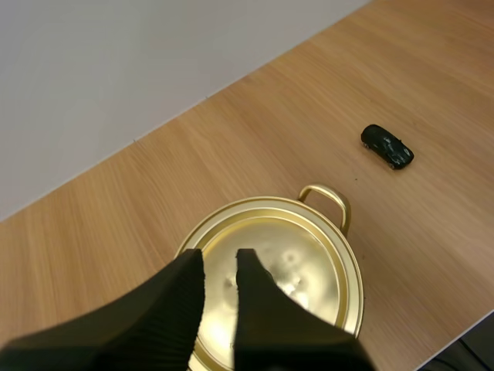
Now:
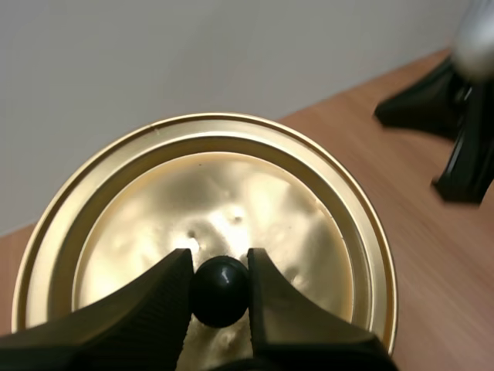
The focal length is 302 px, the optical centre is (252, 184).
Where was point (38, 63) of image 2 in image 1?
[13, 30]
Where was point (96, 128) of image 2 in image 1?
[89, 96]
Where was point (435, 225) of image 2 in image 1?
[454, 150]
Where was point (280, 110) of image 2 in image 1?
[278, 56]
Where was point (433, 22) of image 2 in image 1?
out of view
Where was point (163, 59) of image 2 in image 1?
[141, 12]
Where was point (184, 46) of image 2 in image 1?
out of view
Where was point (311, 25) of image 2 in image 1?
out of view
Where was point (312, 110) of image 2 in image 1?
[311, 51]
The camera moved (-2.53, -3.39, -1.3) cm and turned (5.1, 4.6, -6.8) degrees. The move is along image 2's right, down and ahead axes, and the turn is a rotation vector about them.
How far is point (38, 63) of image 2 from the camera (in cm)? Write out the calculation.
Match in image 1: (13, 30)
Lens distortion: small
With the camera's turn undone = (13, 30) rotated by (-5.1, -4.6, 6.8) degrees = (3, 25)
Shift in y = 25 - 63 = -38 px
Pixels from centre = 25 - 184 = -159 px
Depth = (focal length * move down - pixels from centre * move ahead) / shift = (302 * (-3.39) - (-159) * (-1.3)) / (-38) = (-1023.78 - 206.7) / (-38) = -1230.48 / (-38) = 32.4 cm
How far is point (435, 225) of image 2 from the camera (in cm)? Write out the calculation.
Match in image 1: (454, 150)
Lens distortion: small
With the camera's turn undone = (454, 150) rotated by (-5.1, -4.6, 6.8) degrees = (421, 199)
Shift in y = 199 - 225 = -26 px
Pixels from centre = 199 - 184 = 15 px
Depth = (focal length * move down - pixels from centre * move ahead) / shift = (302 * (-3.39) - 15 * (-1.3)) / (-26) = (-1023.78 - (-19.5)) / (-26) = -1004.28 / (-26) = 38.6 cm
